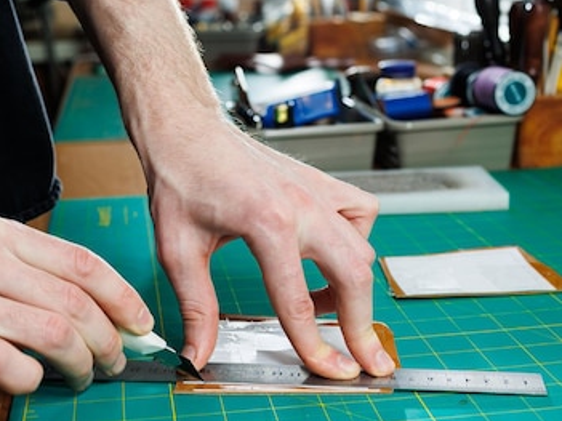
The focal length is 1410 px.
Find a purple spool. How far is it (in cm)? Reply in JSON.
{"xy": [501, 90], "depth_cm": 110.1}
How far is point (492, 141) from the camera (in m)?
1.122
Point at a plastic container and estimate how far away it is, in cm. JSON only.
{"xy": [449, 141], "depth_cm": 111.3}
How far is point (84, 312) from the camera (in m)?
0.722
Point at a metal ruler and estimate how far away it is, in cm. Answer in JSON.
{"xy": [333, 386], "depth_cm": 75.5}
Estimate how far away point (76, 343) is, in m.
0.721
